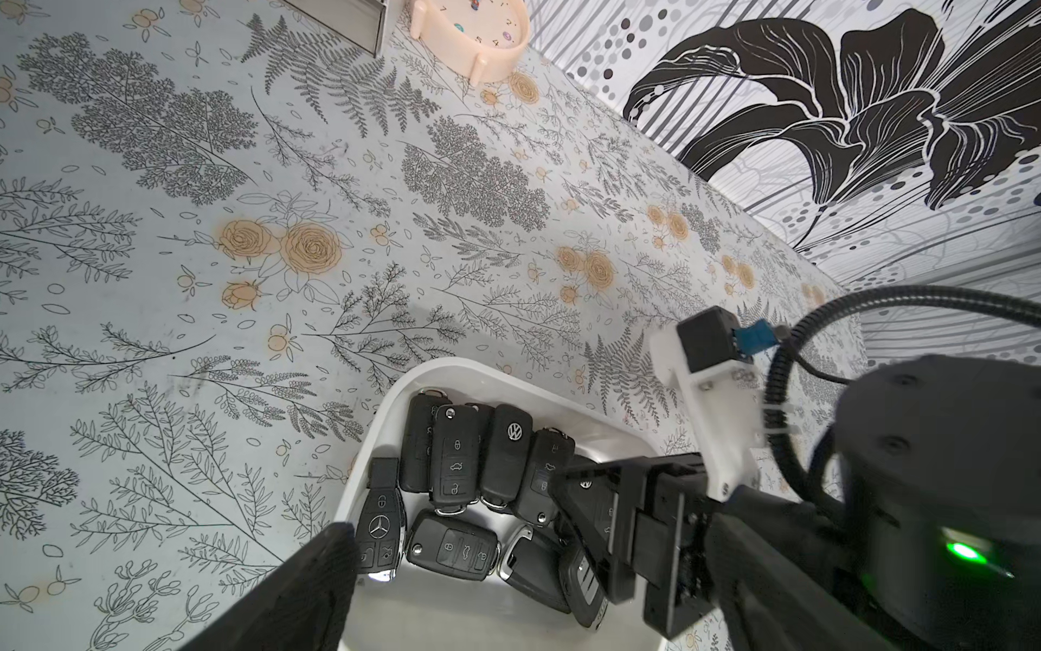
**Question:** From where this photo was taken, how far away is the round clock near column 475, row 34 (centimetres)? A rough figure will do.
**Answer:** 38 cm

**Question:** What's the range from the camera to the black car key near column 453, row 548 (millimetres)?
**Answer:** 258 mm

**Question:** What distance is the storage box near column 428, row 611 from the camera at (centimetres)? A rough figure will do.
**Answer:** 26 cm

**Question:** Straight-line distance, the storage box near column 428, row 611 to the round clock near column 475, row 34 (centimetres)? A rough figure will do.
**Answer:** 49 cm

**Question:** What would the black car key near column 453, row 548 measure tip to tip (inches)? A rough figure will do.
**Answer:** 3 in

